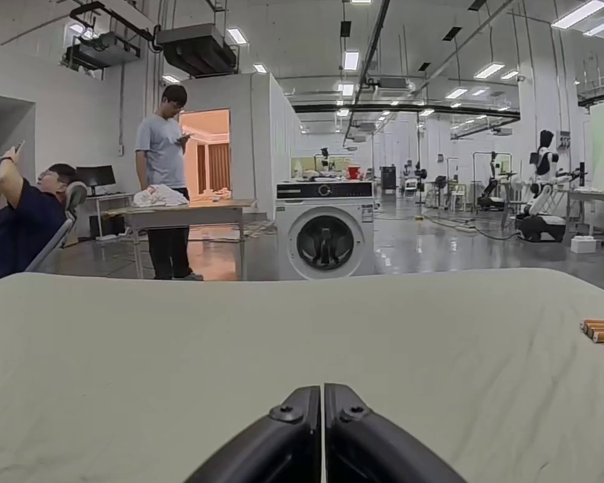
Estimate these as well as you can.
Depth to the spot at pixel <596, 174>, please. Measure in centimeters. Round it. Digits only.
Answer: 407
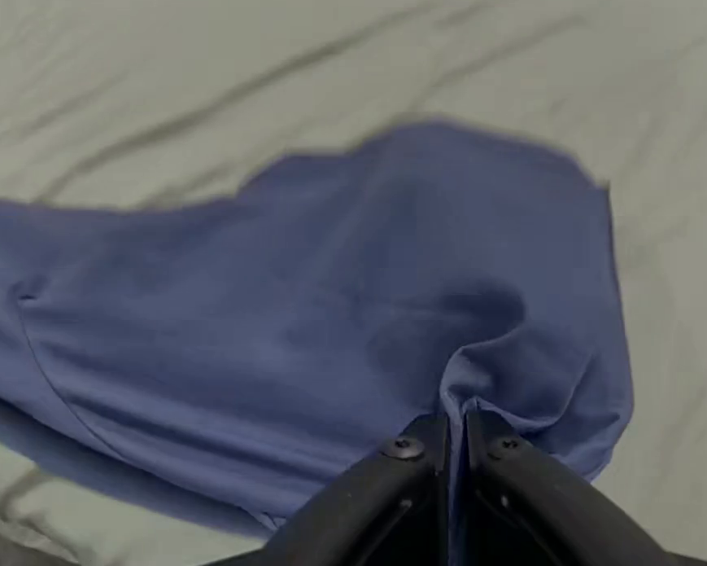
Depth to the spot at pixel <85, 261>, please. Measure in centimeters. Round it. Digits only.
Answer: 17
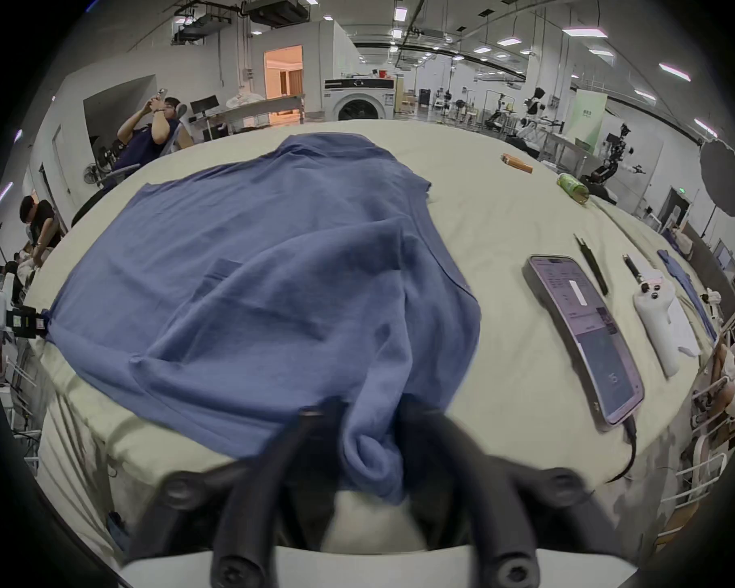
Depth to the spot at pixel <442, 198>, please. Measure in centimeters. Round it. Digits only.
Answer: 27
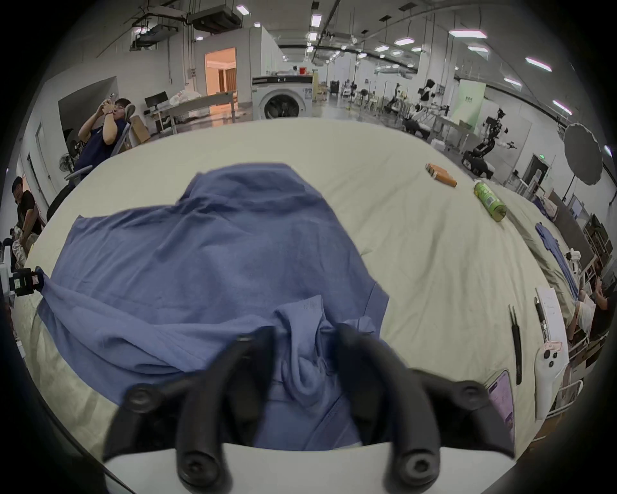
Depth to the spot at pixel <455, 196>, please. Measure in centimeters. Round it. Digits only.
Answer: 34
